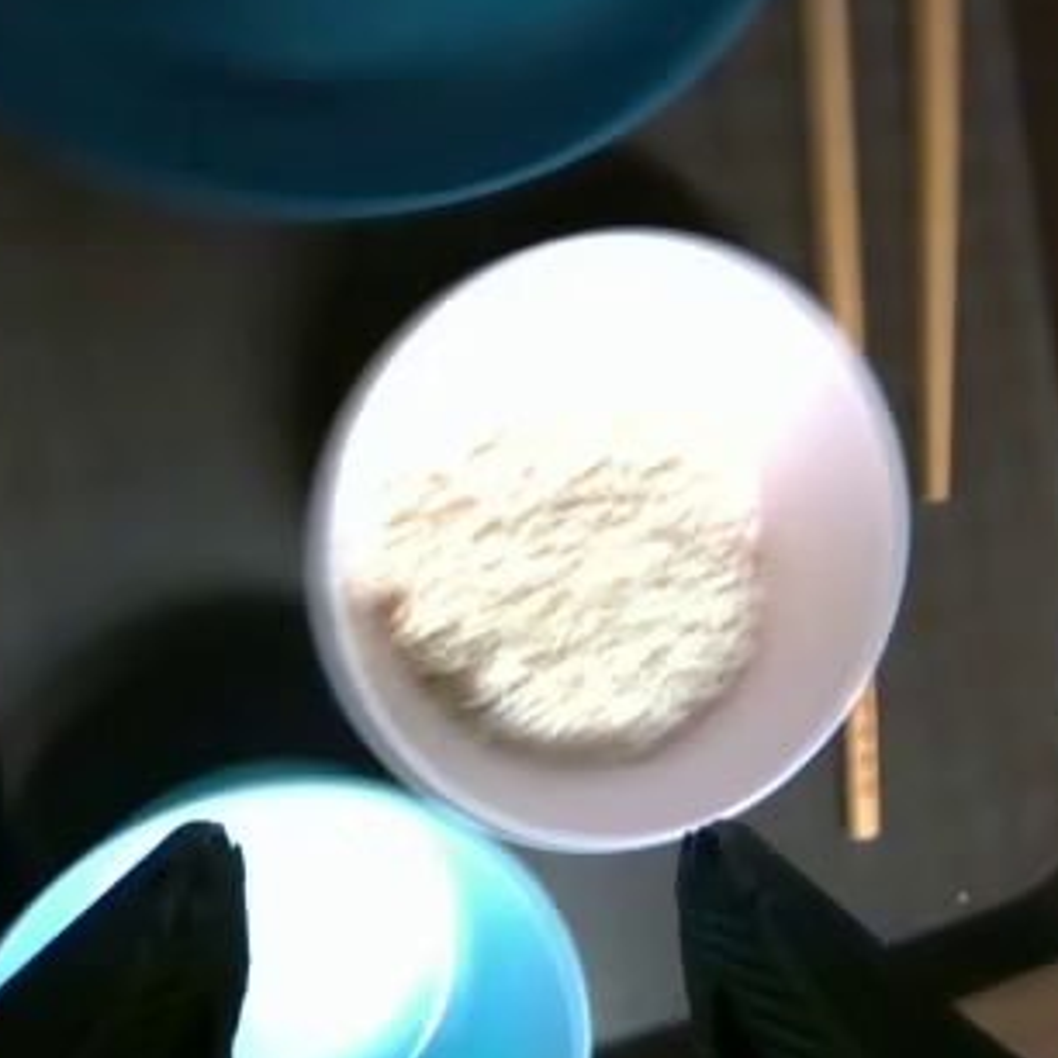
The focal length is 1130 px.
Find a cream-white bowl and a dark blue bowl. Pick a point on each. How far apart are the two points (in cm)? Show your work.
Cream-white bowl: at (627, 323), depth ≈ 23.8 cm
Dark blue bowl: at (302, 36), depth ≈ 23.9 cm
Difference in the image plane ≈ 9.2 cm
Depth difference = 23.9 - 23.8 = 0.1 cm
Straight-line distance = √(difference in the image plane² + depth difference²) = √(9.2² + 0.1²) = 9.2 cm
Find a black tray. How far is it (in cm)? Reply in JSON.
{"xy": [81, 458], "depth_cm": 23.6}
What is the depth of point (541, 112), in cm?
22.2
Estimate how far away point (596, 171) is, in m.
0.26
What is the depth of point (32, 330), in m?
0.23
